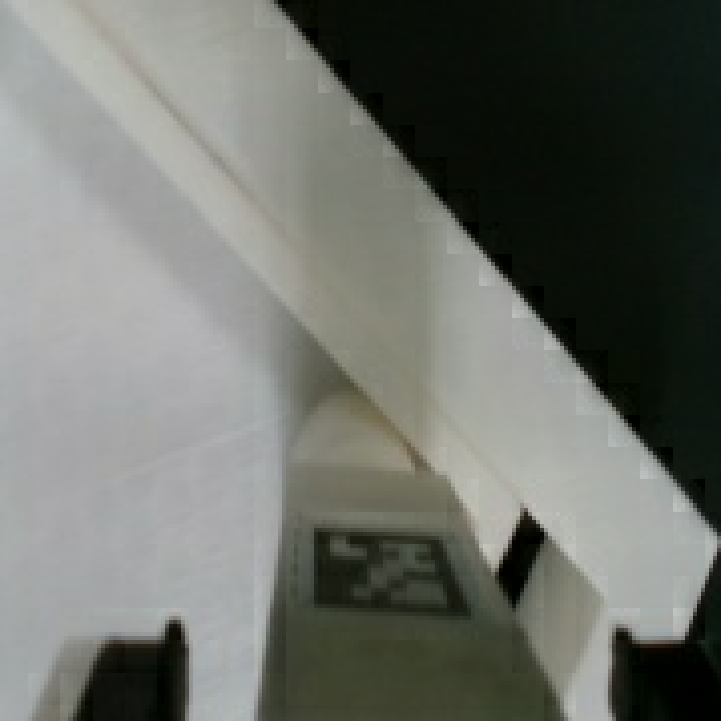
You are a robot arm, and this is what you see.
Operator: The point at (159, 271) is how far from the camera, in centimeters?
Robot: Approx. 14.7 centimeters
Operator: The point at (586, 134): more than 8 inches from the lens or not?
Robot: No
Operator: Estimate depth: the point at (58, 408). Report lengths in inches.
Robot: Approx. 5.9 inches
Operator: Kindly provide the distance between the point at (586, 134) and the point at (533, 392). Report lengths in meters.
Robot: Approx. 0.045 meters
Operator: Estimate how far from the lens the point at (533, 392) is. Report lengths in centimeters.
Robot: Approx. 13.2 centimeters
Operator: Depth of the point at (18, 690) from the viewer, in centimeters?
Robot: Approx. 15.6 centimeters
